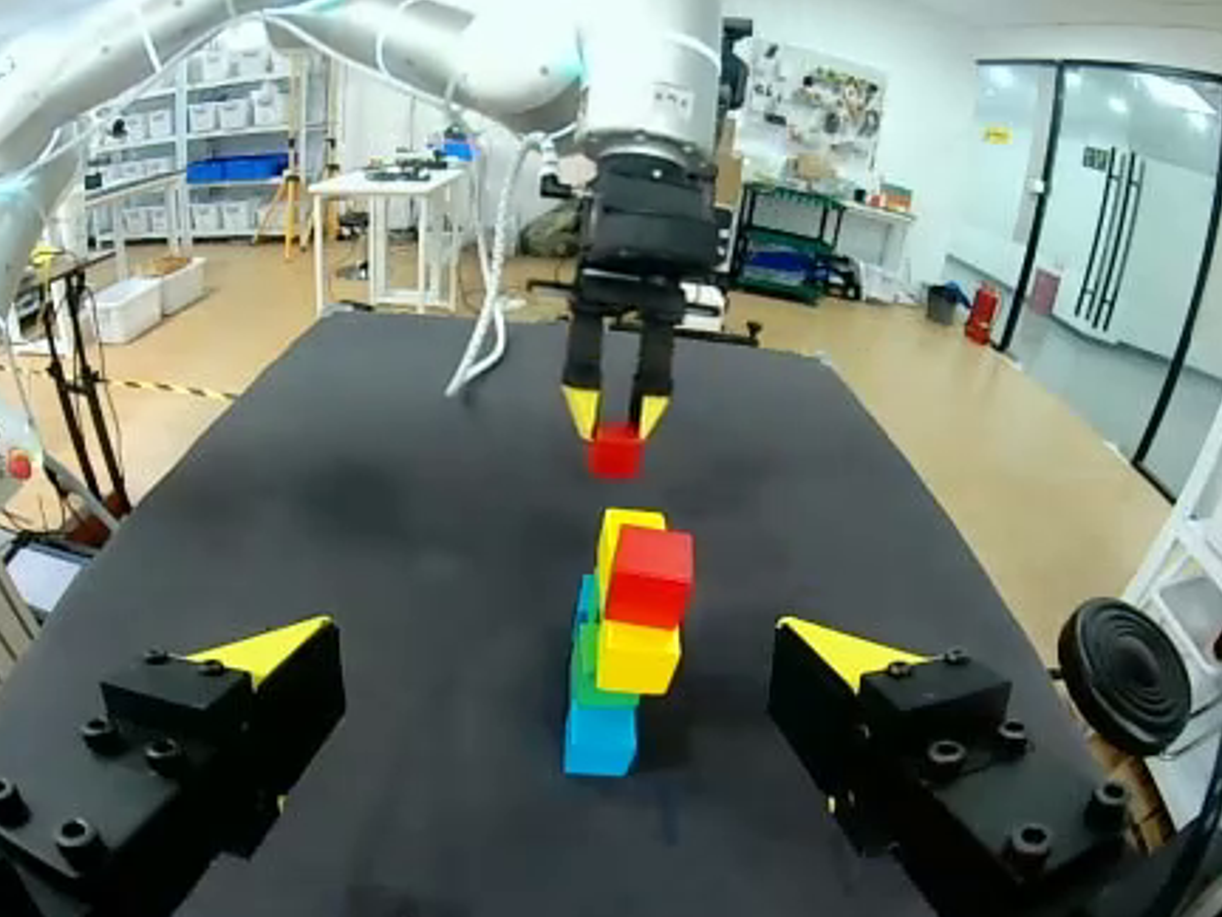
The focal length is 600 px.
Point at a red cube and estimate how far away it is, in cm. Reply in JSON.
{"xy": [652, 567], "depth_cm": 22.2}
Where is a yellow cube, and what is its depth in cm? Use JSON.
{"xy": [637, 658], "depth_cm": 22.6}
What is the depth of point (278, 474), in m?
0.43
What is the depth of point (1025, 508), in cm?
185.1
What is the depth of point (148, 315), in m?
2.52
